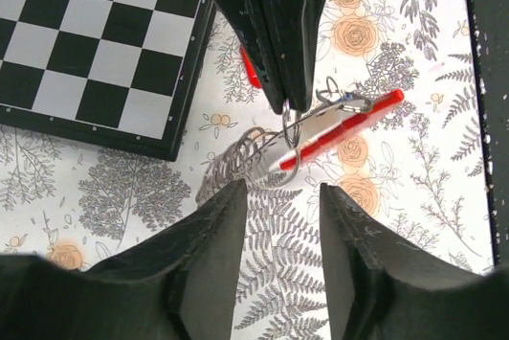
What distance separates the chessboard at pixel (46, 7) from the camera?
13.5in.
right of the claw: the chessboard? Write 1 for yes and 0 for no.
0
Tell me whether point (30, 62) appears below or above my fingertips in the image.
Above.
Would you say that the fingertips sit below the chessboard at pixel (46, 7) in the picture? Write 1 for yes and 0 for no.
1.
